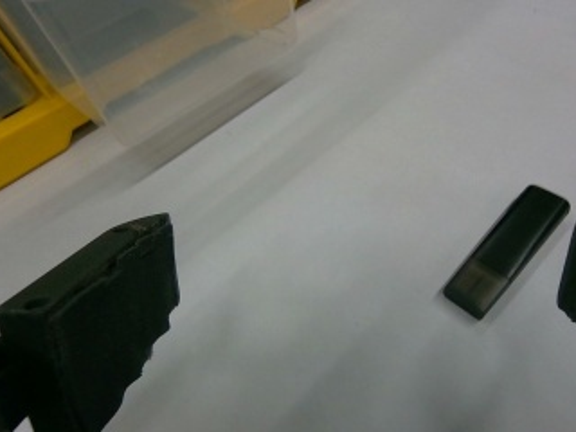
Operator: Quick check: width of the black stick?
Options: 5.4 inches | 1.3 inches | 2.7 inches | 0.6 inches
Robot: 0.6 inches
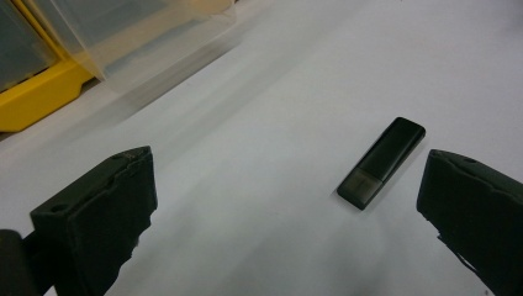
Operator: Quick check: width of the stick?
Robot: 0.7 inches
